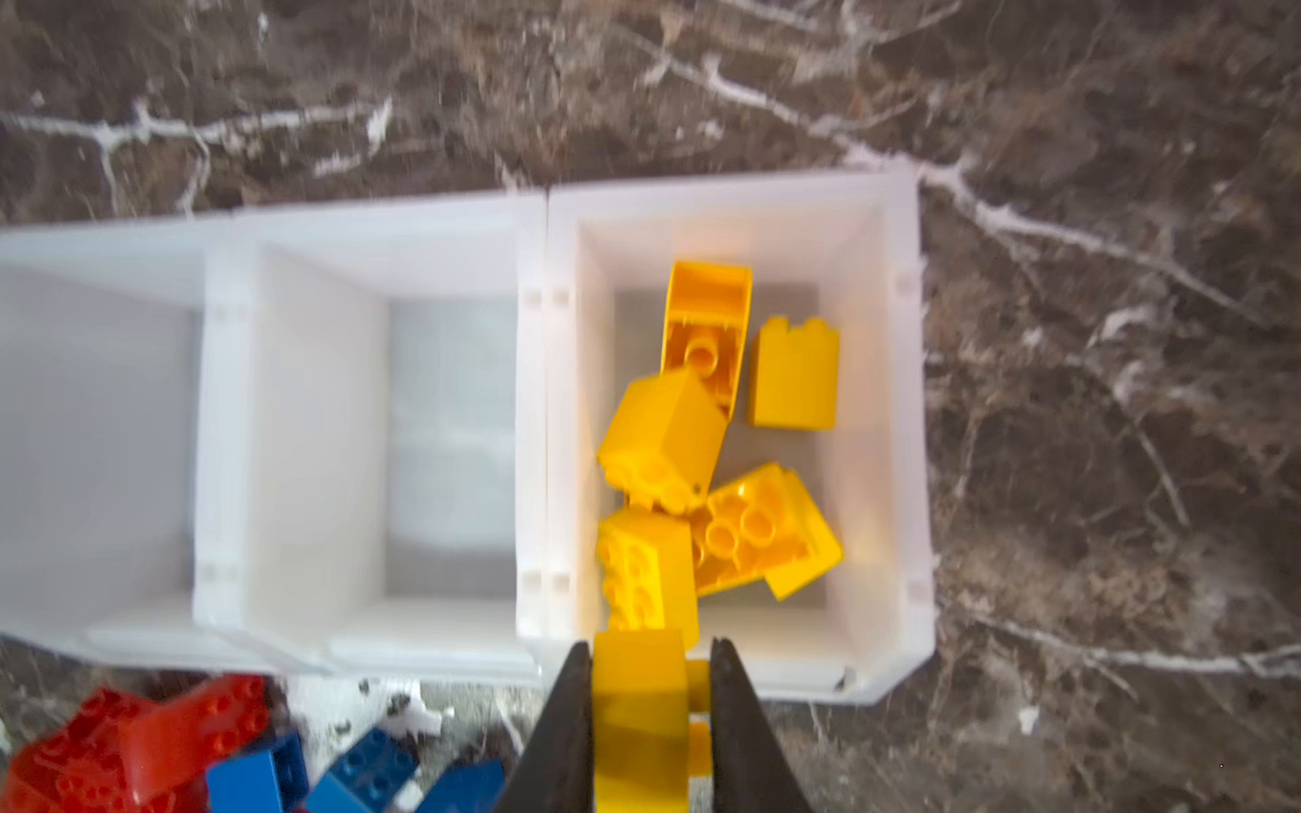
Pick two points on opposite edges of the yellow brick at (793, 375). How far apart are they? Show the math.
Real span ~ 3.9 cm
Edge pixels: (790, 428), (796, 328)
Apparent span = sqrt((796 - 790)**2 + (428 - 328)**2) = 100 px
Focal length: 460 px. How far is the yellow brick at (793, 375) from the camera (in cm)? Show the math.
Distance from the camera = focal length * real span / apparent span = 460 * 3.9 / 100 = 17.9 cm
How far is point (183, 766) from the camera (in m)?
0.21
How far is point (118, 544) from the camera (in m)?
0.22
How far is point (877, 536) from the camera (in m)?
0.15
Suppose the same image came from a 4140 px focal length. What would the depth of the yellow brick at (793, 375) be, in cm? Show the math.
Distance from the camera = focal length * real span / apparent span = 4140 * 3.9 / 100 = 161.5 cm
